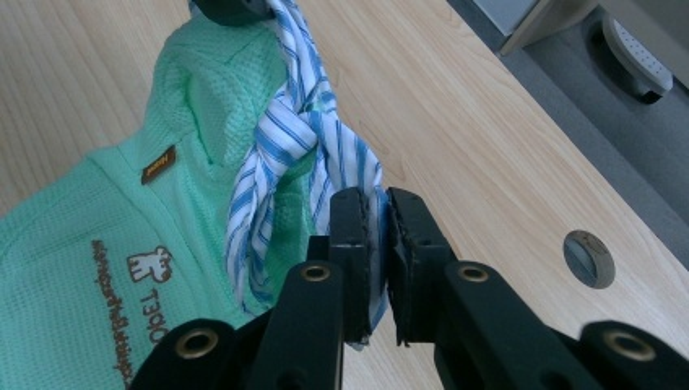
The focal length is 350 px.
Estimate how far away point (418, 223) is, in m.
0.08
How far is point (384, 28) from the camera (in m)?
0.34
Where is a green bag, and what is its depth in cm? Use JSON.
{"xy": [88, 236], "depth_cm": 19.9}
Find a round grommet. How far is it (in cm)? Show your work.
Location: (590, 259)
Opposite edges: (566, 236), (612, 282)
Span in the image = √((612 − 566)² + (282 − 236)²) = 65 px
True span ≈ 4.9 cm
Distance = focal length × true span ÷ span in the image = 350 × 4.9 ÷ 65 = 26.4 cm
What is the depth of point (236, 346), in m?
0.06
